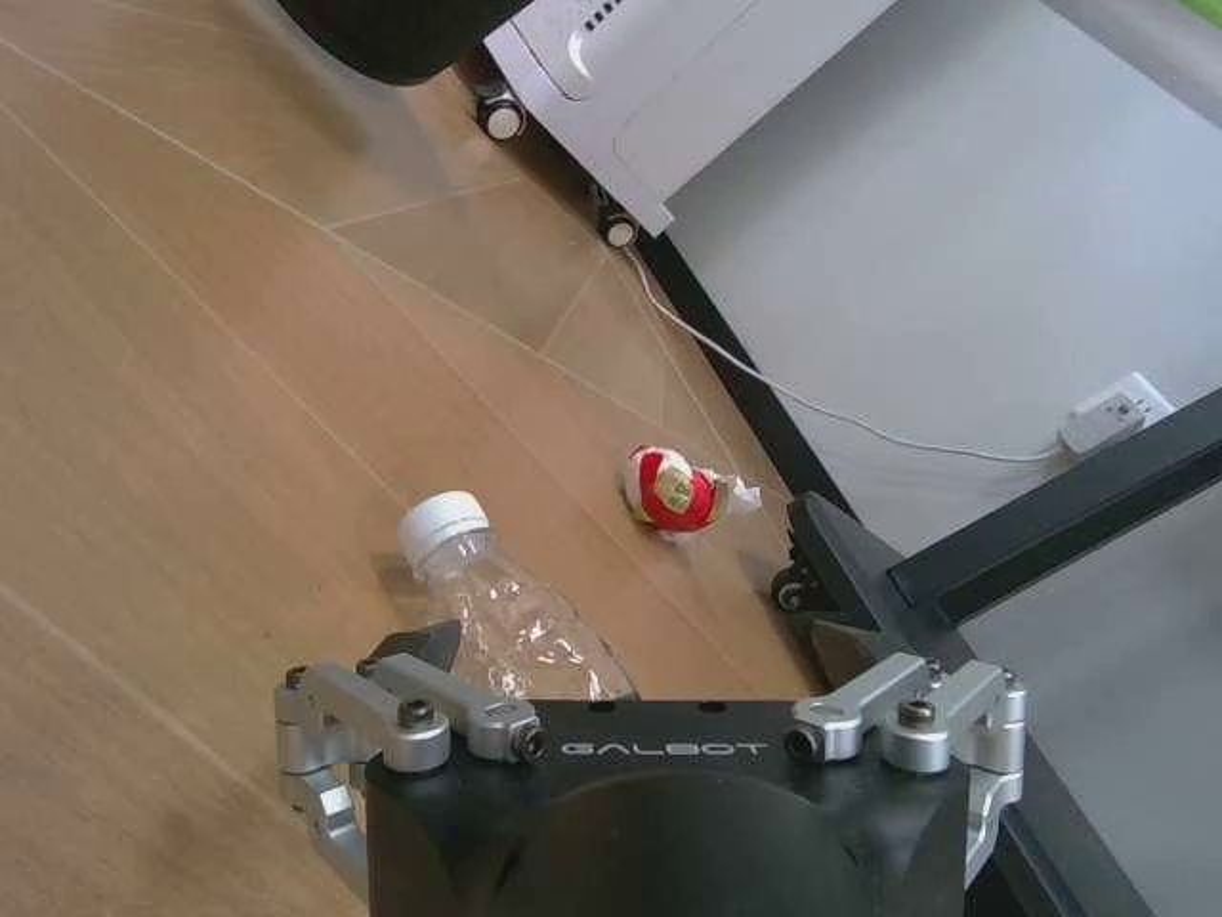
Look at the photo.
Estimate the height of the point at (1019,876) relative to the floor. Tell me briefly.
Its height is 6.9 centimetres.
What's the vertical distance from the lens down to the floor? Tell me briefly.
The camera is at 17.1 centimetres.
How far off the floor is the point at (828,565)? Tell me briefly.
It's 6.9 centimetres up.
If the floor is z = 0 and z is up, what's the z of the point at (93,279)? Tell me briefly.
It's 0.0 centimetres up.
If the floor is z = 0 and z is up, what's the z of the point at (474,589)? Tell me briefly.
Its height is 3.1 centimetres.
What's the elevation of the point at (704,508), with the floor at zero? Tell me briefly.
Its height is 4.0 centimetres.
